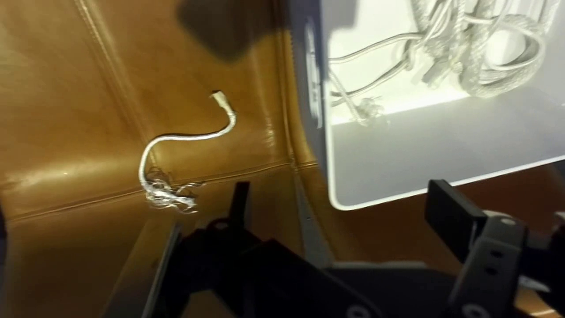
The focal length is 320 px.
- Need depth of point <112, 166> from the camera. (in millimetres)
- 467 mm.
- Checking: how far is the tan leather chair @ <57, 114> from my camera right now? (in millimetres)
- 416 mm.
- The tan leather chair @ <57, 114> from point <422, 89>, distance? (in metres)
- 0.499 m.
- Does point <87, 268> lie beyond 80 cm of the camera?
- No.
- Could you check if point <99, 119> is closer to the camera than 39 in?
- Yes.
